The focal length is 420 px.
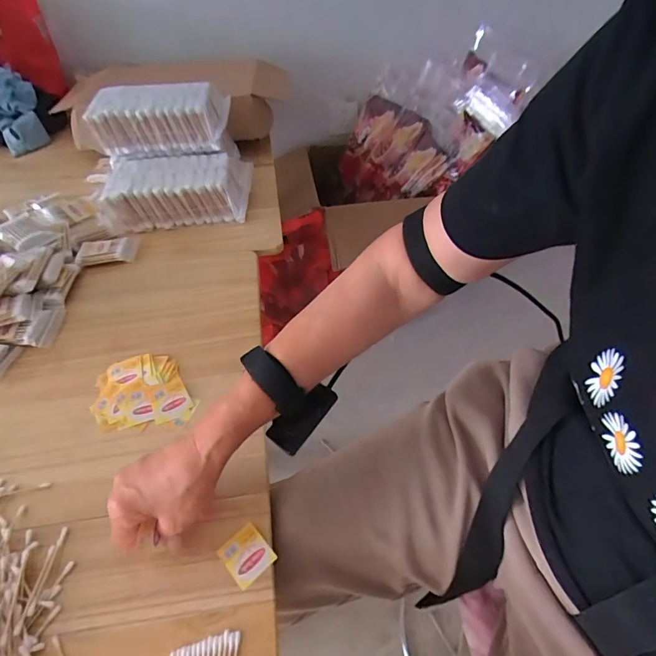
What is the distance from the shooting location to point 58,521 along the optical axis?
16.45 inches

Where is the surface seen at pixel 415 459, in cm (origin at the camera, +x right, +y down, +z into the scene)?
(8.6, 12.9, 41.6)

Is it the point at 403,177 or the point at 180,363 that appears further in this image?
the point at 403,177

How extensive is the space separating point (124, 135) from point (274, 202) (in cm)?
27.7

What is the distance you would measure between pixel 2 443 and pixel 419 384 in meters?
0.785

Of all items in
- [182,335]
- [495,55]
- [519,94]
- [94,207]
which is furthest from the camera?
[495,55]

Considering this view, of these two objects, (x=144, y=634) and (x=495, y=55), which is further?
(x=495, y=55)

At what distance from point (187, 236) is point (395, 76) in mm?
852

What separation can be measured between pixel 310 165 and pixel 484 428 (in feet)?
3.318

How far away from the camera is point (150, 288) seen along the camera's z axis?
0.628 meters

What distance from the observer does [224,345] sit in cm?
55.3

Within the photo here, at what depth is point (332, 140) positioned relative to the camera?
4.331ft

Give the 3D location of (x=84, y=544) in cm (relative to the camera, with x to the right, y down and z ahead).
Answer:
(-23.1, 20.6, 40.3)

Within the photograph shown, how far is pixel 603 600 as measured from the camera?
10.80 inches

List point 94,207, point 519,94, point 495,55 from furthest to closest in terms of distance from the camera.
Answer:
point 495,55 > point 519,94 > point 94,207

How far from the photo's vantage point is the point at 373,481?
41.7 cm

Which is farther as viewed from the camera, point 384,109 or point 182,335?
point 384,109

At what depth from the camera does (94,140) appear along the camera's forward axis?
2.367 ft

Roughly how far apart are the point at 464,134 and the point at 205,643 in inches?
43.21

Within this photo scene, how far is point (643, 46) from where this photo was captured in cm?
19.8

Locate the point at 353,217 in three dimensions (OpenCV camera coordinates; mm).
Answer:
(66, -289, 1109)

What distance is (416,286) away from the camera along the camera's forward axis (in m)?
0.347

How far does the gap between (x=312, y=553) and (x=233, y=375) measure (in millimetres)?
224
